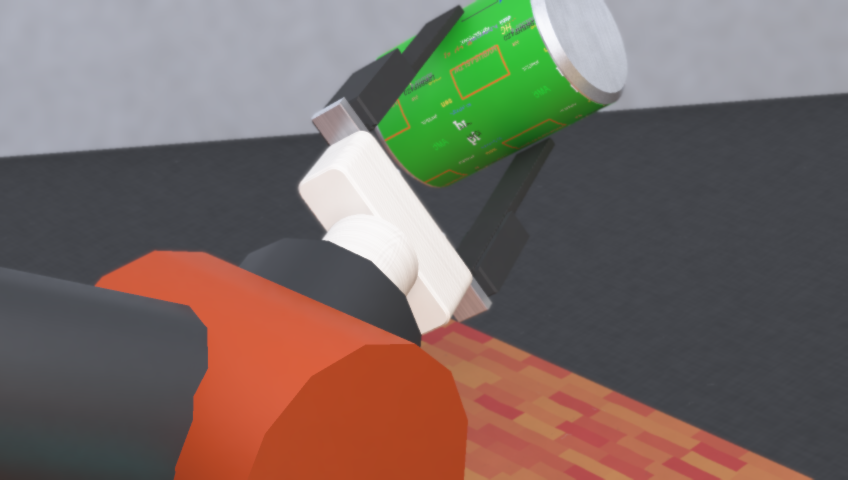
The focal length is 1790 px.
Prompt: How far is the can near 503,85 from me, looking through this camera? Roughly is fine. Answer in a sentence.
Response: That's 831 mm.

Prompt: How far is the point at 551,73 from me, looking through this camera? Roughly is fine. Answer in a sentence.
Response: That's 819 mm.

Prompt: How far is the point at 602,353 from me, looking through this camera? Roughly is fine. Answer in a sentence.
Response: That's 2385 mm.

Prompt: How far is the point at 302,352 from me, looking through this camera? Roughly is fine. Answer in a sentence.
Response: That's 581 mm.

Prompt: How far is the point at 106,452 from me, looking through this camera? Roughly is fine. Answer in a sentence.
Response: That's 569 mm.

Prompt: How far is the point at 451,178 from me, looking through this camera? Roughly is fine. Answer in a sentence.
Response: That's 883 mm.

